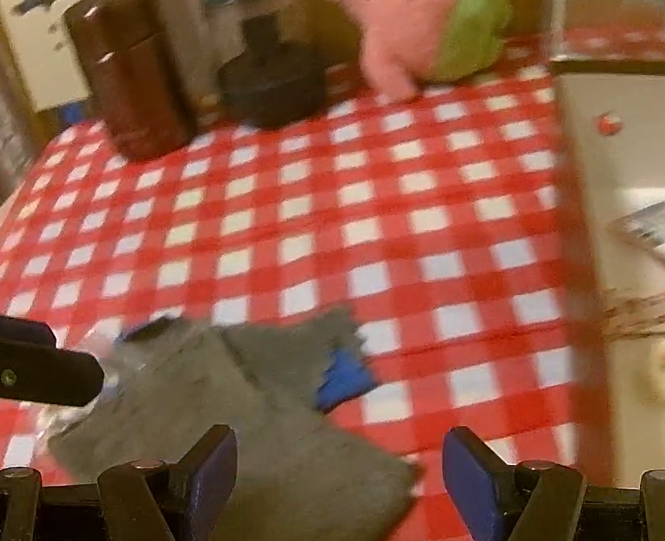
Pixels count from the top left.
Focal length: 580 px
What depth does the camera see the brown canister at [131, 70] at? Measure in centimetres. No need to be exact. 58 cm.
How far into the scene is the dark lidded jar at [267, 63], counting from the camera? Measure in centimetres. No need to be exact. 59 cm.
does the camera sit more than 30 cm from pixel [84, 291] Yes.
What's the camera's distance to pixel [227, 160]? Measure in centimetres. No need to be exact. 60 cm.
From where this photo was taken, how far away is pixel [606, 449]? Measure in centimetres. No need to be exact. 18 cm.
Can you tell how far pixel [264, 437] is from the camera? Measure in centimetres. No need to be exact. 32 cm.
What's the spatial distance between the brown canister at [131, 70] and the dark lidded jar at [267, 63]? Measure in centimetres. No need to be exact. 15 cm.
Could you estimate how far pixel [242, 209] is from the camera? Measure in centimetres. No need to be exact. 53 cm.
